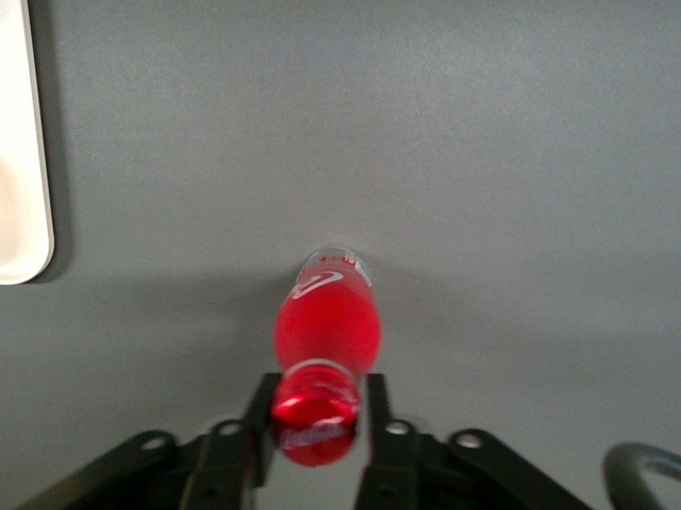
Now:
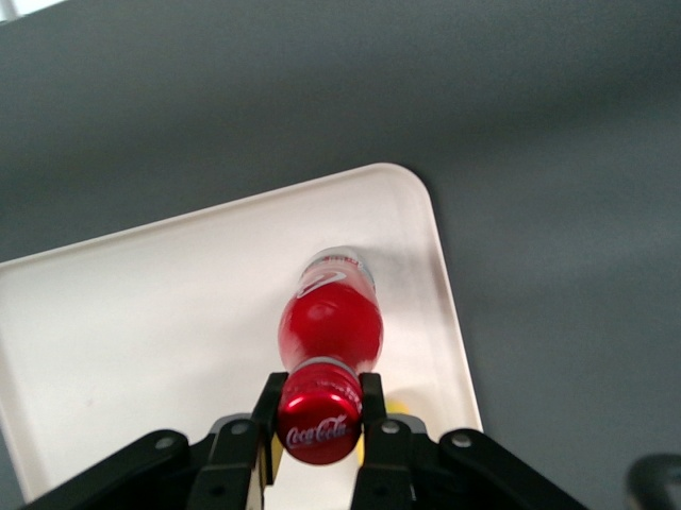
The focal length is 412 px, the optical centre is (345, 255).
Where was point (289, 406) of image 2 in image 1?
moved
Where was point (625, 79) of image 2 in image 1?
out of view
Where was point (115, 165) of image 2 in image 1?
out of view
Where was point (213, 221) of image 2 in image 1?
out of view
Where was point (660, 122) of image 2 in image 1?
out of view
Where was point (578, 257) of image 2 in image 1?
[181, 48]
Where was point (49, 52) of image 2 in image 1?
out of view
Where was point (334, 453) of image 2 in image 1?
moved
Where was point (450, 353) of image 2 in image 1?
[28, 119]
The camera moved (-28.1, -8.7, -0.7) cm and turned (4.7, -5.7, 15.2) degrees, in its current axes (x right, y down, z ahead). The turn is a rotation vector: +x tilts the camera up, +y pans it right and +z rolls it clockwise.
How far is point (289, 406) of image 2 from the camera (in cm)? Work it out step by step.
In image 1: it moved, so can't triangulate
Depth: about 12.0 cm
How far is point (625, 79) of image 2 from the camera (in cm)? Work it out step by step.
In image 1: out of view, so can't triangulate
Depth: about 28.4 cm
